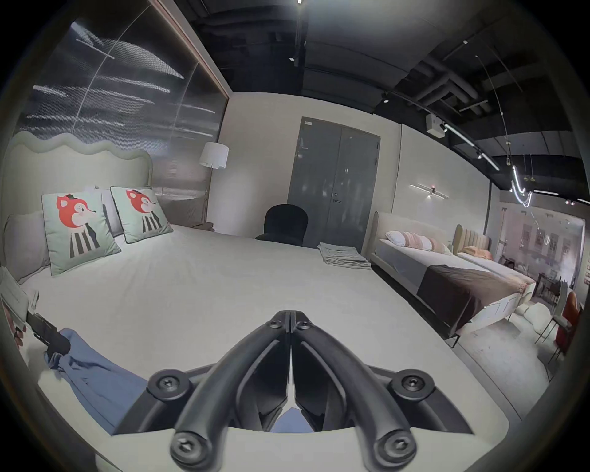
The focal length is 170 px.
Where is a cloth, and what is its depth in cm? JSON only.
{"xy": [343, 256], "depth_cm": 110.3}
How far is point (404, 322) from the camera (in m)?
0.495
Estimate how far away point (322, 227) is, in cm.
288.6
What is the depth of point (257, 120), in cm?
247.0
